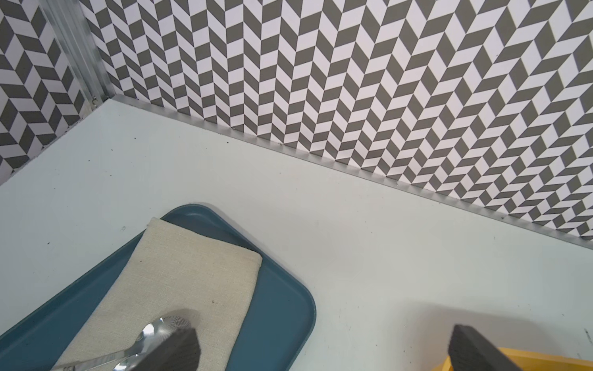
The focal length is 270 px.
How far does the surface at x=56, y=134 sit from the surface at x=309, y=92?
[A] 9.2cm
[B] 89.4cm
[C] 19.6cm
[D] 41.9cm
D
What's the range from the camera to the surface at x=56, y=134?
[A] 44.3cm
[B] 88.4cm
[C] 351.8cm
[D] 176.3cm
A
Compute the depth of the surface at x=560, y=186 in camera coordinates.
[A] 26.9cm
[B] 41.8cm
B
